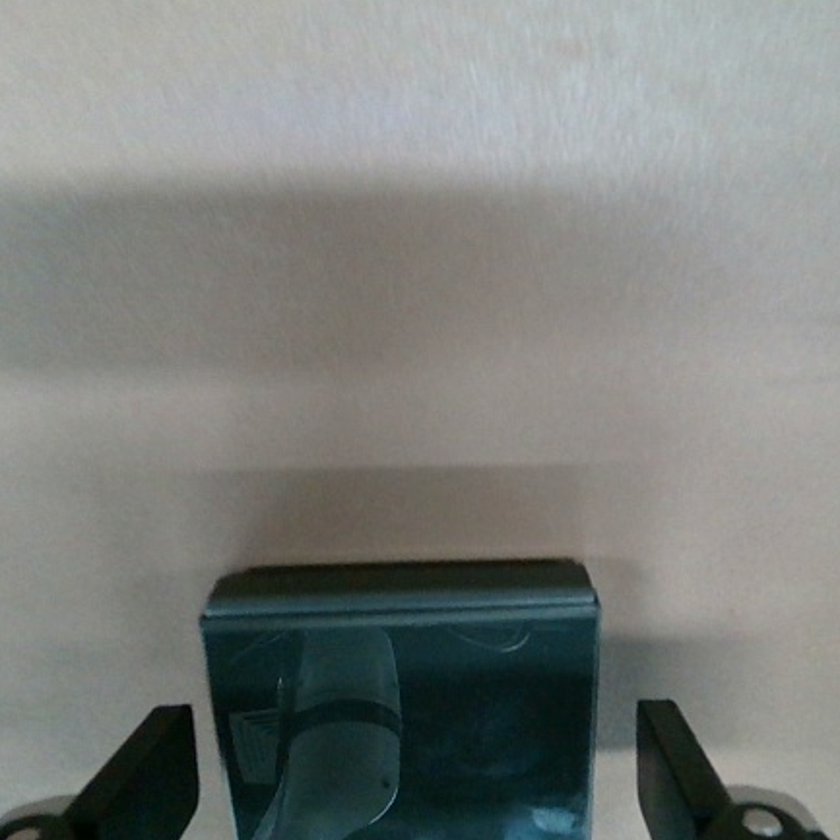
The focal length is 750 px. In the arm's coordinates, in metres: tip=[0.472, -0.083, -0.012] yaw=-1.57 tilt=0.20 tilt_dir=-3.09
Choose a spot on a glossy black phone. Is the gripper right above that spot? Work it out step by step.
Glossy black phone: pixel (398, 730)
Where the gripper would land: (416, 716)
Error right in the picture ≈ -0.002 m
Error up in the picture ≈ 0.015 m
Picture right, in the arm's axes = (cos(yaw), sin(yaw)) = (cos(-1.57), sin(-1.57)) = (0.001, -1.000)
Picture up, in the arm's axes = (-sin(yaw), cos(yaw)) = (1.000, 0.001)
Move = error right × picture right + error up × picture up = -0.002 × (0.001, -1.000) + 0.015 × (1.000, 0.001) = (0.015, 0.002) m
Goal = tip + move = (0.472, -0.083) + (0.015, 0.002) = (0.487, -0.081) m
Length of the move = √(0.015² + 0.002²) = 0.015 m
Lined up (within 0.02 m)? 0.015 < 0.02, so yes
